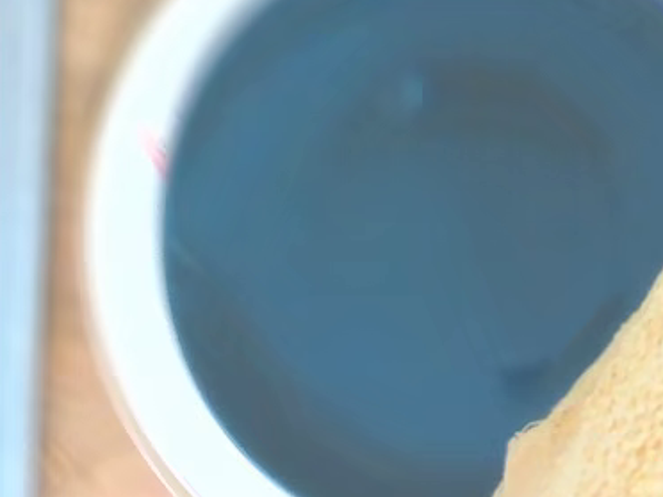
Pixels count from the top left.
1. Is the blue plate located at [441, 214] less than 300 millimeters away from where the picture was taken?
No.
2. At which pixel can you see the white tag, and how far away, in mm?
No white tag in view.
